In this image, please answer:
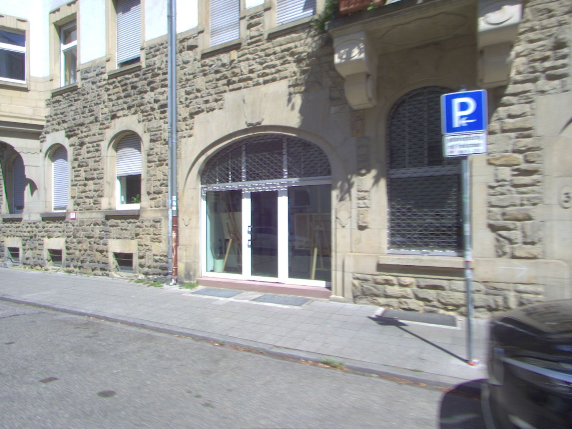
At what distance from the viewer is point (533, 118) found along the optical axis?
17.2ft

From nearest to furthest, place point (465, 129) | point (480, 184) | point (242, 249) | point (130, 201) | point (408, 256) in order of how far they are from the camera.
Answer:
point (465, 129), point (480, 184), point (408, 256), point (242, 249), point (130, 201)

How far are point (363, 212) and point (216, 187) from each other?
12.3 feet

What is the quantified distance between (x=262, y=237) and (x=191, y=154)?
11.3ft

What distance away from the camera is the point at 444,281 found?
5719 mm

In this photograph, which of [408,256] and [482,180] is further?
[408,256]

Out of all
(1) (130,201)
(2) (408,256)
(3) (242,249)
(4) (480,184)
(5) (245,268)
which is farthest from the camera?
(1) (130,201)

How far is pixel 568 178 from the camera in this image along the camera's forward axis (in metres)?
5.06

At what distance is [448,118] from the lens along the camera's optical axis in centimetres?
394

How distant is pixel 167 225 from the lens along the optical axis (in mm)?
8603

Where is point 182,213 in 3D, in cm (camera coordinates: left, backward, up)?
(250, -845, 3)

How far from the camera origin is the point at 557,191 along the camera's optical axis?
510 centimetres

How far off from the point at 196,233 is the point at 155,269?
1526 millimetres

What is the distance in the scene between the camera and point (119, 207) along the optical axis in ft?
32.3

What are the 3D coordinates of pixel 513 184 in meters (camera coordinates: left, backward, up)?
(-3.41, -5.34, 0.43)

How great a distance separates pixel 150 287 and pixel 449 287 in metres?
6.36

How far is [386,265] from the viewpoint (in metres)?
6.09

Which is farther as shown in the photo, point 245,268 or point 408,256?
point 245,268

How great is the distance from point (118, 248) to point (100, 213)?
1236 millimetres

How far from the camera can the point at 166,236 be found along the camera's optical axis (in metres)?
8.61

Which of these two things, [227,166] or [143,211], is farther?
[143,211]

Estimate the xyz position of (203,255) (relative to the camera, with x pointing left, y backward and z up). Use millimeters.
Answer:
(2021, -8576, -973)

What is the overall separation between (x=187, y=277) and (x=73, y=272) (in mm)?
4428
